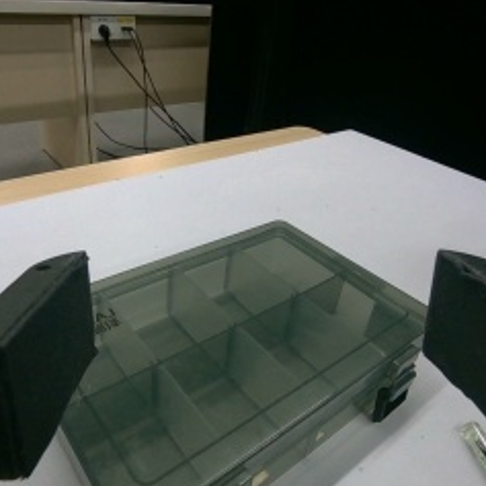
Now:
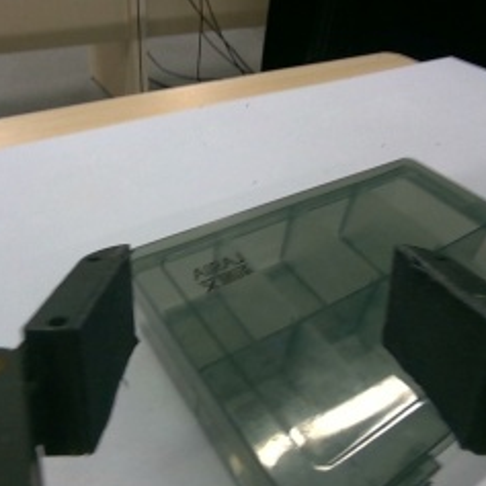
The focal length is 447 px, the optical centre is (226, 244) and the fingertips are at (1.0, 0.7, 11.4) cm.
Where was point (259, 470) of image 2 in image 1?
out of view
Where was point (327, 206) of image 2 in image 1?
[207, 264]
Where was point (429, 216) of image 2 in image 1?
[297, 268]
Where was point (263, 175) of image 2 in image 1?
[164, 240]
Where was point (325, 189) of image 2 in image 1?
[205, 249]
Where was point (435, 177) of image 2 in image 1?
[303, 236]
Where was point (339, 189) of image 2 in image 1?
[218, 249]
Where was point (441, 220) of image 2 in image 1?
[306, 271]
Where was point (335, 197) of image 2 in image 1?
[214, 256]
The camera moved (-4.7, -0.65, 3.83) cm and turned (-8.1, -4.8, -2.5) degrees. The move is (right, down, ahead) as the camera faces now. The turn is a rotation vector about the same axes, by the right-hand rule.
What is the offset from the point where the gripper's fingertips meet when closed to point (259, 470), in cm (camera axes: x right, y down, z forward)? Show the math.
Match in image 1: out of view, so can't triangulate
Depth by eye ≈ 14.3 cm
Right of the camera = (x − centre x) × depth ÷ focal length = (259 − 226) × 14.3 ÷ 447 = 1.1 cm
Down from the camera = (y − centre y) × depth ÷ focal length = (470 − 244) × 14.3 ÷ 447 = 7.2 cm
Offset = (right, down, depth) − fingertips = (1.1, 7.2, 14.3) − (1.0, 0.7, 11.4) = (0.1, 6.5, 2.9) cm
Is that point where the fingertips would close? no
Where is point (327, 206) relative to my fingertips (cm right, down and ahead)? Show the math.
Match in image 1: (207, 264)
Lens distortion: small
Corrected for the turn = (207, 264) rotated by (8.1, 4.8, 2.5) degrees = (245, 201)
Disparity in x = 245 − 327 = -82 px
Pixels from centre = 245 − 226 = 19 px
Depth = (focal length × move right − pixels from centre × move ahead) ÷ disparity = (447 × (-4.7) − 19 × 3.83) ÷ (-82) = (-2100.9 − 72.77) ÷ (-82) = -2173.67 ÷ (-82) = 26.5 cm
Right of the camera = (x − centre x) × depth ÷ focal length = (327 − 226) × 26.5 ÷ 447 = 6.0 cm
Down from the camera = (y − centre y) × depth ÷ focal length = (206 − 244) × 26.5 ÷ 447 = -2.3 cm
Offset = (right, down, depth) − fingertips = (6.0, -2.3, 26.5) − (1.0, 0.7, 11.4) = (5.0, -3.0, 15.1) cm
Is that point where the fingertips would close? no
